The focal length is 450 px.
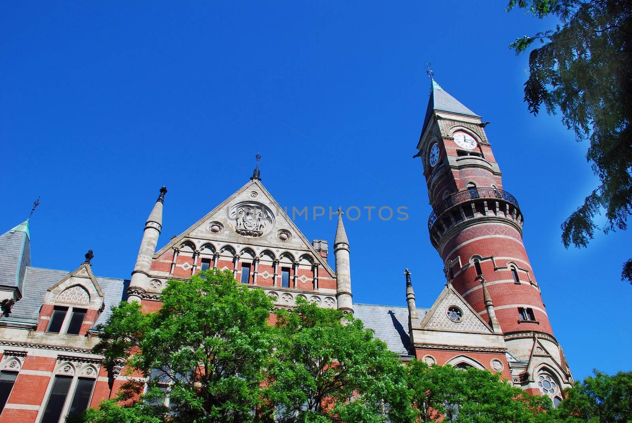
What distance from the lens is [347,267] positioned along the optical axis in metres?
23.3

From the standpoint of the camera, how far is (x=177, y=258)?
883 inches

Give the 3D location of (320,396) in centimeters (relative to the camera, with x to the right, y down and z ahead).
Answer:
(13, 601, 1474)

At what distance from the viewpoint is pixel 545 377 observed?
2275 centimetres

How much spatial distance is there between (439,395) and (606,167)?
11234mm

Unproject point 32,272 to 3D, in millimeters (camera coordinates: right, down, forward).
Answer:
(-14660, 3171, 23484)

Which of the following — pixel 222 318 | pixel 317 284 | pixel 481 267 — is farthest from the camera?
pixel 481 267

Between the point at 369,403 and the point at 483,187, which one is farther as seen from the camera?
the point at 483,187

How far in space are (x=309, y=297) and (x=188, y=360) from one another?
9.34 metres

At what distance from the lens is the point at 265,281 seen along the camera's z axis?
74.0 ft

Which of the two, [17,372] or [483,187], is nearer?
[17,372]

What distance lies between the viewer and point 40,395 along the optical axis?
57.6ft

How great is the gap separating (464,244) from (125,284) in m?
21.7

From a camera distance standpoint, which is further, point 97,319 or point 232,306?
point 97,319

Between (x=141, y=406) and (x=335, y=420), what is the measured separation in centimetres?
620

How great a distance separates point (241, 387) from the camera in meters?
12.9

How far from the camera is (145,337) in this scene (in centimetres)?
1355

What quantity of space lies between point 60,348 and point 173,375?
730 cm

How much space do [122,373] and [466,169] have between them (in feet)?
91.0

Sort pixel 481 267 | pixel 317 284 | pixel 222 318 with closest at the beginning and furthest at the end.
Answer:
pixel 222 318
pixel 317 284
pixel 481 267

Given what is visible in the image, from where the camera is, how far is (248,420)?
44.6 feet

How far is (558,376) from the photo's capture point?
2277 centimetres

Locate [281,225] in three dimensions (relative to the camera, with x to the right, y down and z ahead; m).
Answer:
(-1.88, 0.76, 24.97)
